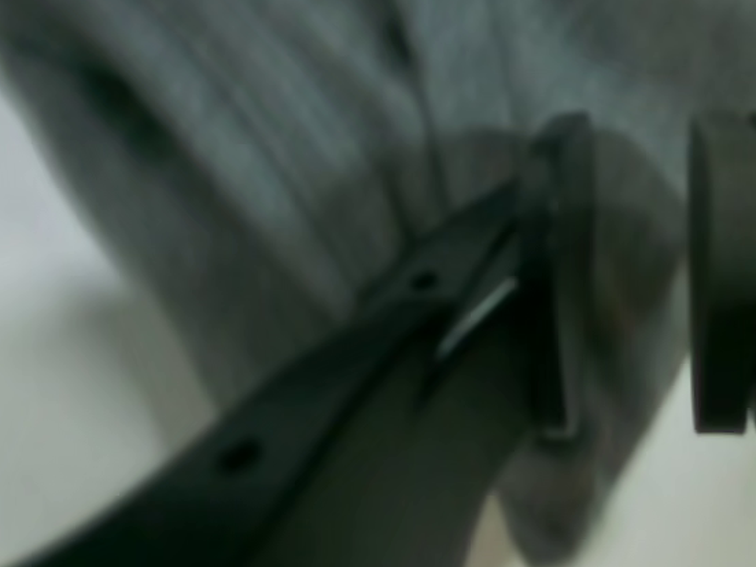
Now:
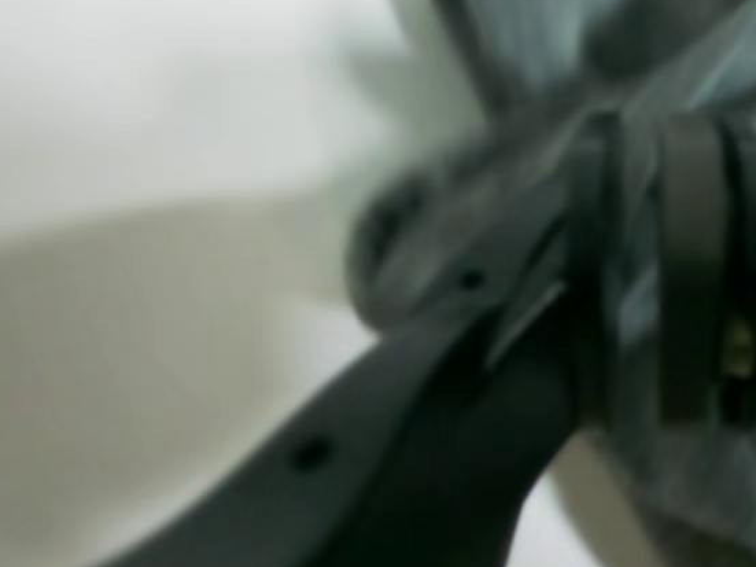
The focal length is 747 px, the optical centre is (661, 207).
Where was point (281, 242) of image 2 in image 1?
out of view
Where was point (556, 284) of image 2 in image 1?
on the gripper
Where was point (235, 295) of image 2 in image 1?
out of view
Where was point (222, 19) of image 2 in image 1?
out of view
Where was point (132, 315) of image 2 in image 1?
out of view
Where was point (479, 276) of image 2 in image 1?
on the gripper
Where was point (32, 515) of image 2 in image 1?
out of view
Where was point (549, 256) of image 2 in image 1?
on the gripper
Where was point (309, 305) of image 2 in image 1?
out of view
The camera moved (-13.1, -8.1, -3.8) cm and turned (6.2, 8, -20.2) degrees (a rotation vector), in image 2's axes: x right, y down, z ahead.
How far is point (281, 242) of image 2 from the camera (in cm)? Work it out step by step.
Match in image 1: out of view, so can't triangulate
Depth by eye ≈ 12.8 cm
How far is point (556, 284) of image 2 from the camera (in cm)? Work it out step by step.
Match in image 1: it moves with the camera, so can't triangulate
Depth by eye ≈ 8.8 cm
